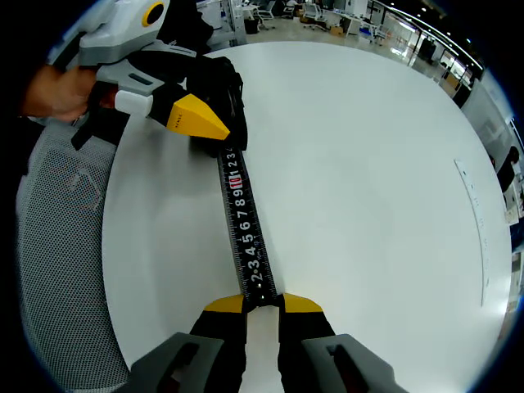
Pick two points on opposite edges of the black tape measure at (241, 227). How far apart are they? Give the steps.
Real size ≈ 2.2 cm
Edge pixels: (229, 231), (258, 224)
Apparent size = √((258 − 229)² + (231 − 224)²) = 30 px
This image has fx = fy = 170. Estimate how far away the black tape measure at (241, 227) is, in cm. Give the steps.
Distance from the camera = focal length × real size ÷ apparent size = 170 × 2.2 ÷ 30 = 12.5 cm
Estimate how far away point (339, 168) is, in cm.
15.5
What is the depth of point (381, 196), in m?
0.144
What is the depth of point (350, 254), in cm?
13.1
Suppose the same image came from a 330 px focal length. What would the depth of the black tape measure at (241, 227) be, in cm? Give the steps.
Distance from the camera = focal length × real size ÷ apparent size = 330 × 2.2 ÷ 30 = 24.2 cm
